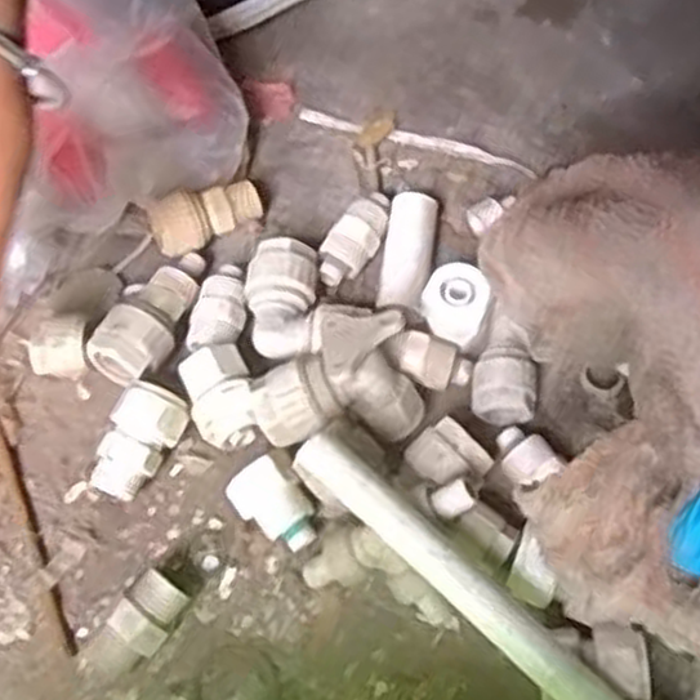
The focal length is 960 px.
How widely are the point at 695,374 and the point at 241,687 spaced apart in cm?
23.8

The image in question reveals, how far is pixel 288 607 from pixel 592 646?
4.72 inches

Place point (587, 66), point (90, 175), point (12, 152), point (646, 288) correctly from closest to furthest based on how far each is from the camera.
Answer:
point (646, 288), point (12, 152), point (90, 175), point (587, 66)

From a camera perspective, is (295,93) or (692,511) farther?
(295,93)

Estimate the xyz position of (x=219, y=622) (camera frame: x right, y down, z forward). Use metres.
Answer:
(-0.051, 0.107, 0.400)

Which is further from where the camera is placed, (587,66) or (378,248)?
(587,66)

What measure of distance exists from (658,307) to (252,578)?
23.5cm

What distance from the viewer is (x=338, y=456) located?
36.6cm

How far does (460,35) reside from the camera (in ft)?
1.73

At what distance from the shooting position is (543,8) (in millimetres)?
535

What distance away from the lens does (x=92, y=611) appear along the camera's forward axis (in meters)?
0.41

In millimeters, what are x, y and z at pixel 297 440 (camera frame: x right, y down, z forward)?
(-21, 36, 403)

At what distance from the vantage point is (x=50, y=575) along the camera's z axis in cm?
41.0

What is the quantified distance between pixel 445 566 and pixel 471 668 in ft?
0.20

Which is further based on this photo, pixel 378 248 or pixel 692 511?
pixel 378 248

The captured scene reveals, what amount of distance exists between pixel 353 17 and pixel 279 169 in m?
0.11

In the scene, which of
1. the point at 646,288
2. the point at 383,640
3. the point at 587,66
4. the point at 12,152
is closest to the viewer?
the point at 646,288

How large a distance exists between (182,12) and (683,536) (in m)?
0.37

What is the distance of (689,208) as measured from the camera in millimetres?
225

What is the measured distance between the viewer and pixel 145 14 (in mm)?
475

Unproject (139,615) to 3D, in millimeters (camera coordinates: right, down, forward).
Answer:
(-79, 99, 382)

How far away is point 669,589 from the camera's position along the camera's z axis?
0.788ft

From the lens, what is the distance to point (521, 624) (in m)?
0.35
